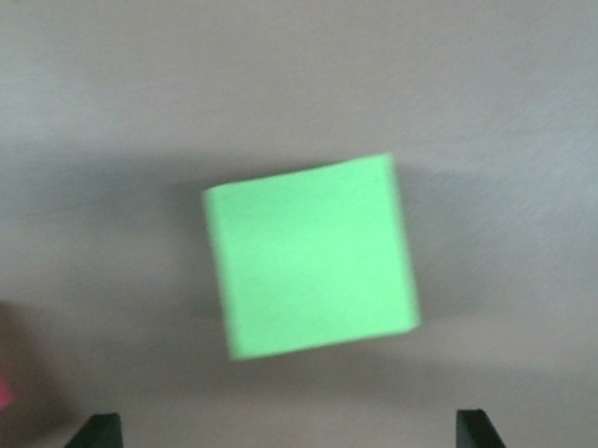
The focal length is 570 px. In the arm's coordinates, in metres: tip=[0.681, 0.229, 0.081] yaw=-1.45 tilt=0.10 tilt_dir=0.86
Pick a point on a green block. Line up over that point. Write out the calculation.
Green block: at (311, 254)
Spot straight below the gripper: (315, 342)
Error right in the picture ~ 0.005 m
Error up in the picture ~ 0.046 m
Picture right, in the arm's axes = (cos(yaw), sin(yaw)) = (cos(-1.45), sin(-1.45)) = (0.121, -0.993)
Picture up, in the arm's axes = (-sin(yaw), cos(yaw)) = (0.993, 0.121)
Move = error right * picture right + error up * picture up = 0.005 * (0.121, -0.993) + 0.046 * (0.993, 0.121) = (0.046, 0.001) m
Target = tip + move = (0.681, 0.229) + (0.046, 0.001) = (0.727, 0.230) m
Distance to move = sqrt(0.046**2 + 0.001**2) = 0.046 m
Lined up before moving (within 0.02 m)? 0.046 >= 0.02, so no
